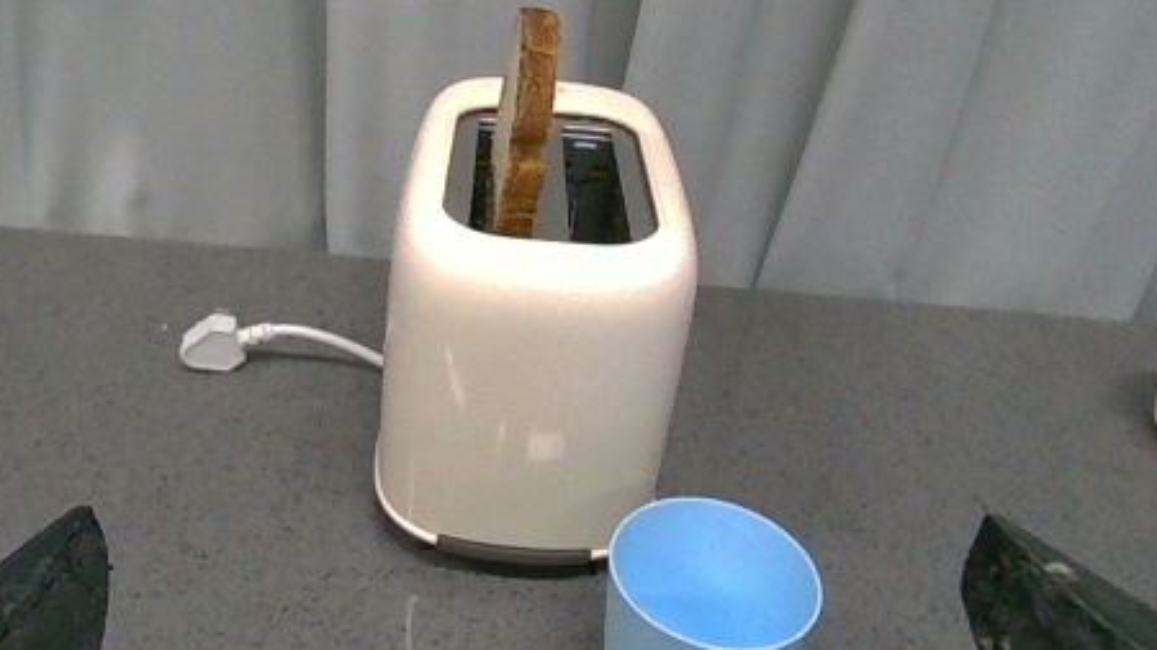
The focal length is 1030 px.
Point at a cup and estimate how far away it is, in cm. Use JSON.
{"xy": [710, 589], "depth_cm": 42.7}
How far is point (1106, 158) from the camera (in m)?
0.656
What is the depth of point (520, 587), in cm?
48.3
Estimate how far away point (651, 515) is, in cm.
41.2
